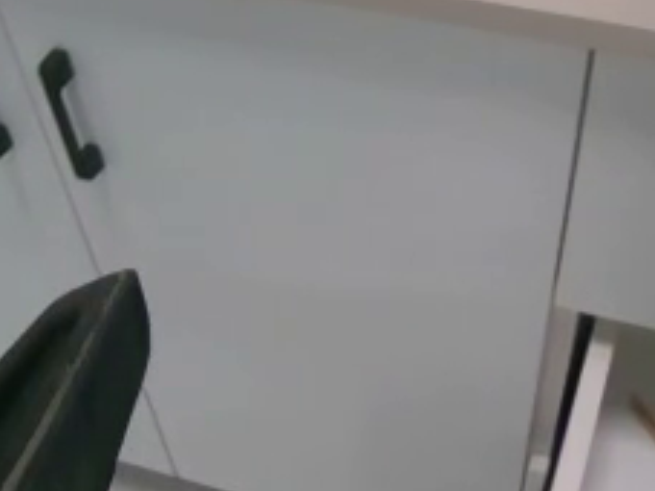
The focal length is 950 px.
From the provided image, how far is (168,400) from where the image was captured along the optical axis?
3.185ft

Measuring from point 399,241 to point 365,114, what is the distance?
0.111m

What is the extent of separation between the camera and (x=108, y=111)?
703mm

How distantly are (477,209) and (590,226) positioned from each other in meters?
0.076

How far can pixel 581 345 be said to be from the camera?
0.719 metres

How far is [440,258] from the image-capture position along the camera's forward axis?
2.249 feet

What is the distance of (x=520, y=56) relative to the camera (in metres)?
0.542

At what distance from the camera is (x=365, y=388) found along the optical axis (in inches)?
32.81

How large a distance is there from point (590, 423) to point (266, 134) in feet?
0.977

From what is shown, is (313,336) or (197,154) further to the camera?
(313,336)

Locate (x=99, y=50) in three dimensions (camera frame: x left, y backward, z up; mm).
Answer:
(149, -664, 127)

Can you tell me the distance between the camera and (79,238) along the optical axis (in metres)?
0.827

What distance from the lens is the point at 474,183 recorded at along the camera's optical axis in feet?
2.048

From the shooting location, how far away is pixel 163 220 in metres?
0.770

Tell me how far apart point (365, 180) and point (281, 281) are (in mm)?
148

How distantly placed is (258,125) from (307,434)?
375mm

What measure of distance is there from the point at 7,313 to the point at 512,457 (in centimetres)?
50.2

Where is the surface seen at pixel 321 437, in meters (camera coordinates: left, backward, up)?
(0.006, -0.918, -0.185)

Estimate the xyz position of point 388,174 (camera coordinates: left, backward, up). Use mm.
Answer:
(-41, -646, 47)
